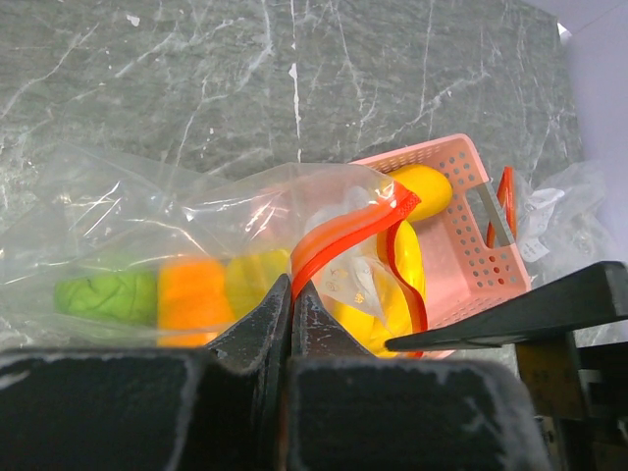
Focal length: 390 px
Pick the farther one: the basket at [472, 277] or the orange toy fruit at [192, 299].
basket

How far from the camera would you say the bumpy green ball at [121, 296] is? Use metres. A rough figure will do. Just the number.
0.26

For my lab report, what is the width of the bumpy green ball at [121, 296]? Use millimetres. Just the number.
31

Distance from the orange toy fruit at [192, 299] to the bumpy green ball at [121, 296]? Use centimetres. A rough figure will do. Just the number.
5

